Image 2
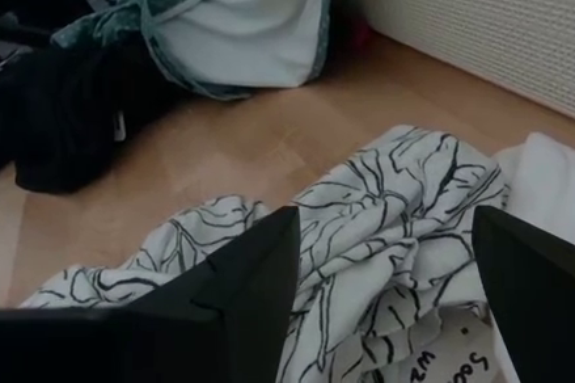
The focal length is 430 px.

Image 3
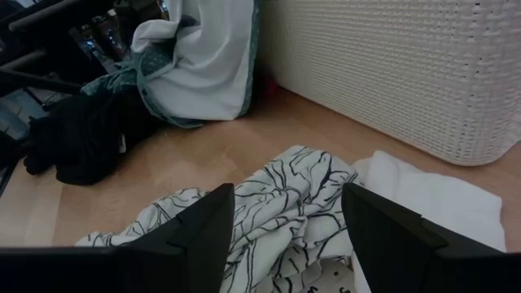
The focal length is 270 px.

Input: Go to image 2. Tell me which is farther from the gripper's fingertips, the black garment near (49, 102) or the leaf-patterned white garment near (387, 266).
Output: the black garment
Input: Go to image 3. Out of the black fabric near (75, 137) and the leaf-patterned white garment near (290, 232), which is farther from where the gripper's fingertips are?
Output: the black fabric
